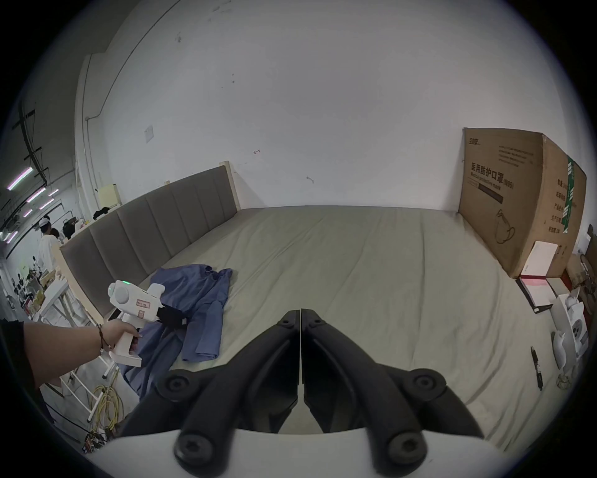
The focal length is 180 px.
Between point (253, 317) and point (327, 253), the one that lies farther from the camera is point (327, 253).
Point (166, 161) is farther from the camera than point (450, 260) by 923mm.
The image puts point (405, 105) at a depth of 623mm.
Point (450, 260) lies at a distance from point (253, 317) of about 646mm.
